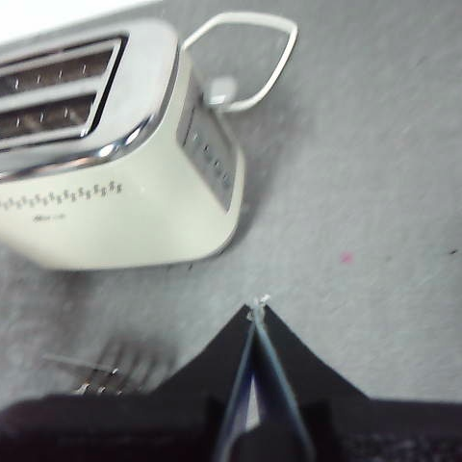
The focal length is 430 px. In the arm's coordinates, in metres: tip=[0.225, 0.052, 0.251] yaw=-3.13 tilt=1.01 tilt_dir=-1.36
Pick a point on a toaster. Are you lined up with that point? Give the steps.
Toaster: at (95, 159)
Going straight down, the gripper lands at: (358, 443)
Gap right in the image ≈ -0.135 m
Gap up in the image ≈ 0.154 m
Image right, in the arm's axes = (cos(yaw), sin(yaw)) = (cos(-3.13), sin(-3.13)) = (-1.000, -0.012)
Image up, in the arm's axes = (-sin(yaw), cos(yaw)) = (0.012, -1.000)
Move = gap right × image right + gap up × image up = -0.135 × (-1.000, -0.012) + 0.154 × (0.012, -1.000) = (0.137, -0.152) m
New position = tip + move = (0.225, 0.052) + (0.137, -0.152) = (0.362, -0.100) m
Distance to move = √(0.137² + (-0.152)²) = 0.205 m
Lined up (within 0.02 m)? 0.205 ≥ 0.02, so no
